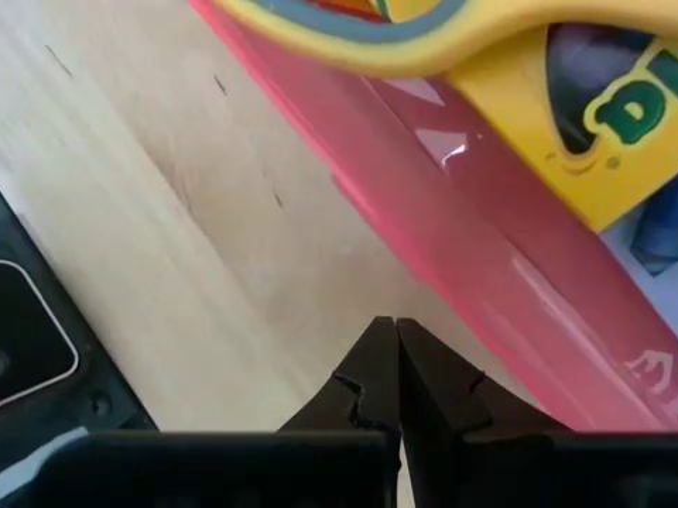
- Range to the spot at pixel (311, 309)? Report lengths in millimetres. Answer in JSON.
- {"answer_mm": 125}
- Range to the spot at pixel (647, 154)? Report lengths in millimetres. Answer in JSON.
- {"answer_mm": 70}
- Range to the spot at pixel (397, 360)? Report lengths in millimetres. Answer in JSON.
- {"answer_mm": 82}
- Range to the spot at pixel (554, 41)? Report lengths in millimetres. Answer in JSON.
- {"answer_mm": 71}
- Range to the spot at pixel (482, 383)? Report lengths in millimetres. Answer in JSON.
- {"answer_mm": 71}
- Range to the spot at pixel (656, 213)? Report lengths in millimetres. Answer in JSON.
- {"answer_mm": 90}
